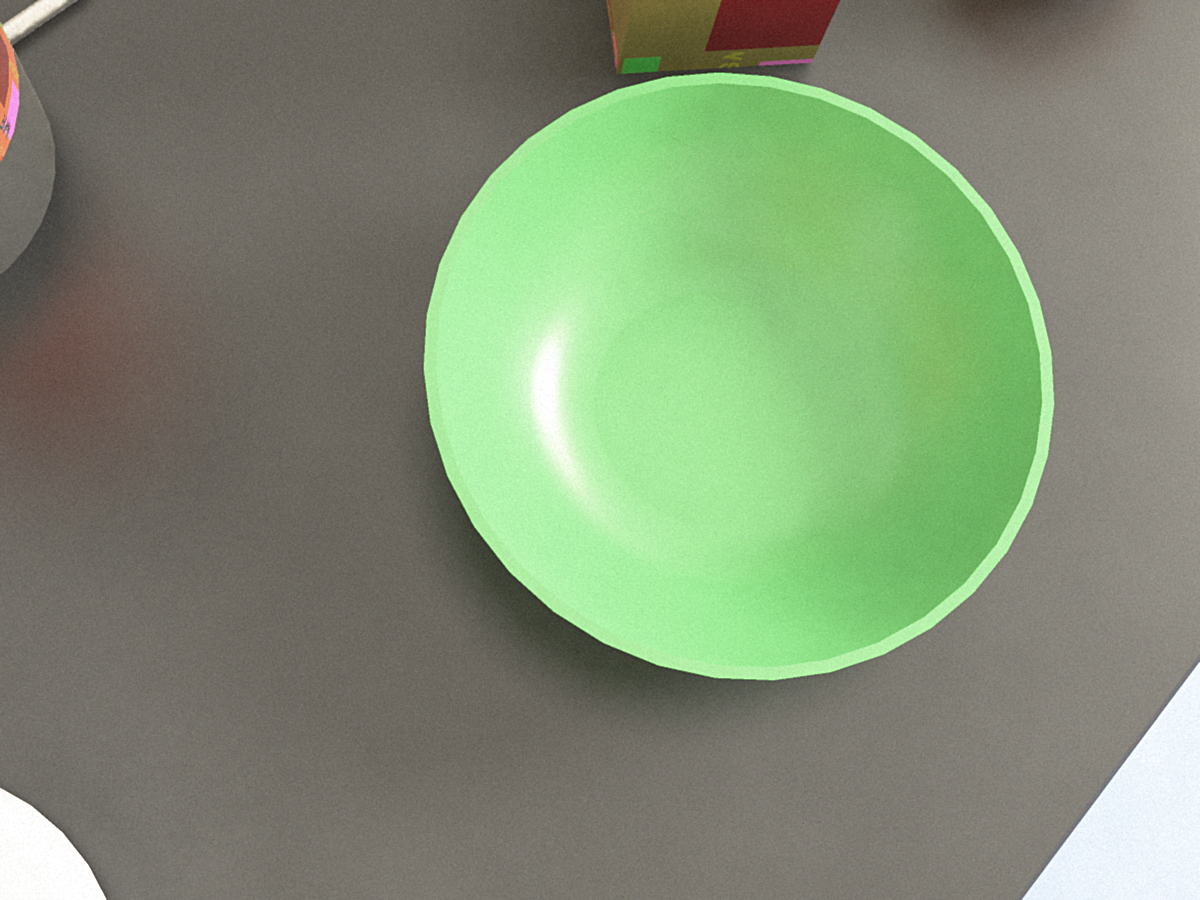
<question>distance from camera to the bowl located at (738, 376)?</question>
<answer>about 0.431 metres</answer>
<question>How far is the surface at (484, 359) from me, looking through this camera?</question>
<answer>about 0.404 metres</answer>
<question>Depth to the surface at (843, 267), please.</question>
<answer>about 0.435 metres</answer>
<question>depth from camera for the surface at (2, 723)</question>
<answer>about 0.390 metres</answer>
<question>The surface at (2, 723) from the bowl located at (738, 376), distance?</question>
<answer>about 0.212 metres</answer>
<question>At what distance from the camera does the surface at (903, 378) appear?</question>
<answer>about 0.429 metres</answer>
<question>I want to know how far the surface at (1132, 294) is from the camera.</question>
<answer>about 0.455 metres</answer>
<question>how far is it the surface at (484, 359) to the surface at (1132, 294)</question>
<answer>about 0.193 metres</answer>
